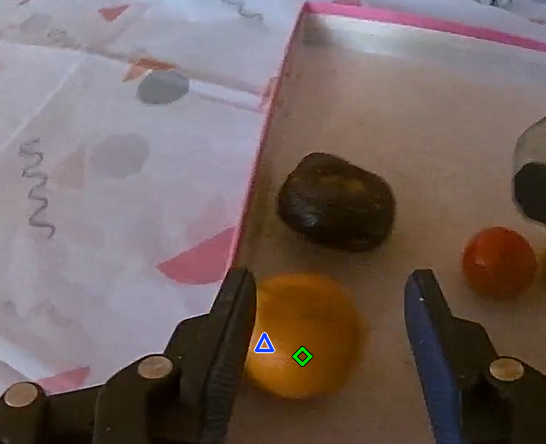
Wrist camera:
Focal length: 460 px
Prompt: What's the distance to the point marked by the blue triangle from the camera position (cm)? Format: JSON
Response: {"estimate_cm": 13.2}

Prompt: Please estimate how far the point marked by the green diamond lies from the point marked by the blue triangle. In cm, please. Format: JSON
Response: {"estimate_cm": 1.2}

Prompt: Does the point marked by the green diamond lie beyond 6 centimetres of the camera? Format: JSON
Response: {"estimate": true}

